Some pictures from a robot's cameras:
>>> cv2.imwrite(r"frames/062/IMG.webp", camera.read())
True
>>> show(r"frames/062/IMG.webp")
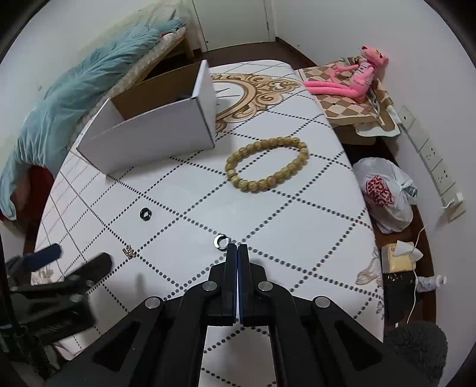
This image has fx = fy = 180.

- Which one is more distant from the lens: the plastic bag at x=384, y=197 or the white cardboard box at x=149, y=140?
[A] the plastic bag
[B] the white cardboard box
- A
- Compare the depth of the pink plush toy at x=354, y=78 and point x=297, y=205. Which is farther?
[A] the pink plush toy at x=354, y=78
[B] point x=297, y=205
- A
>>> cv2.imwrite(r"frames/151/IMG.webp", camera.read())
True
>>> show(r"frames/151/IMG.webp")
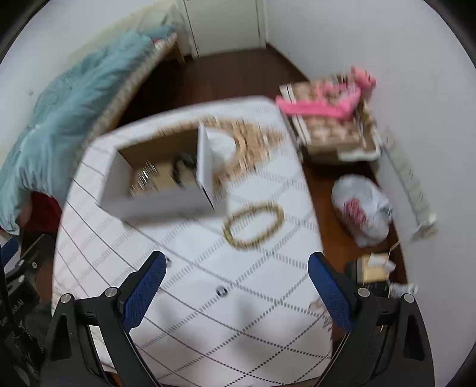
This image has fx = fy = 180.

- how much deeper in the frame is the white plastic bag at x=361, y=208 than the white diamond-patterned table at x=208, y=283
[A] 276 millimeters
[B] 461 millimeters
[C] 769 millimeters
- A
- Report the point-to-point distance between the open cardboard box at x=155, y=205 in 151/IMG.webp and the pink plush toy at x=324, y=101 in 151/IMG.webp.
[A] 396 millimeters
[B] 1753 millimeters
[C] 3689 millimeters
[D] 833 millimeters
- D
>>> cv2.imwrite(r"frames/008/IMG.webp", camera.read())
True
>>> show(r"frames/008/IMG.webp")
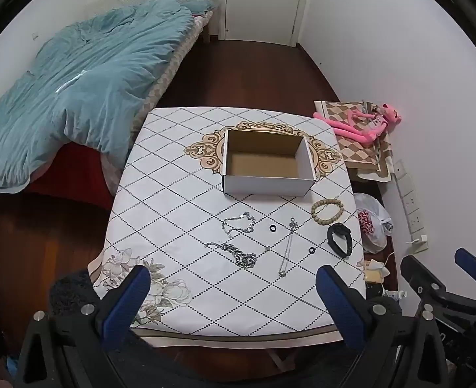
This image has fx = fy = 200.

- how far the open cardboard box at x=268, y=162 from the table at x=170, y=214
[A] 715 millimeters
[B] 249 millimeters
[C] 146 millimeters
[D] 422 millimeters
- B
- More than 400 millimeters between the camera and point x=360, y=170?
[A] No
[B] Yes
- B
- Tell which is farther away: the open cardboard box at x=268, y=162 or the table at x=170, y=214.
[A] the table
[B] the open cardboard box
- B
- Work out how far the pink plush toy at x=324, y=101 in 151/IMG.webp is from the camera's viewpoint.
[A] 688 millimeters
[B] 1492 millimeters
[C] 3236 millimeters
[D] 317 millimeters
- A
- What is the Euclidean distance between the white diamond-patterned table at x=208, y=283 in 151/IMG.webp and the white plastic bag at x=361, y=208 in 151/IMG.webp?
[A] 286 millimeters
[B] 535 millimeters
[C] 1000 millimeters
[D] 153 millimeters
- B
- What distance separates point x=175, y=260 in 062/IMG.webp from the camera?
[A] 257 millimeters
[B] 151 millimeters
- B
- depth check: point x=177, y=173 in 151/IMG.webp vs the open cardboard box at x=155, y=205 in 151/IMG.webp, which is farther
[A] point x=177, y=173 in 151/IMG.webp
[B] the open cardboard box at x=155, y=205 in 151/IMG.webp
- A
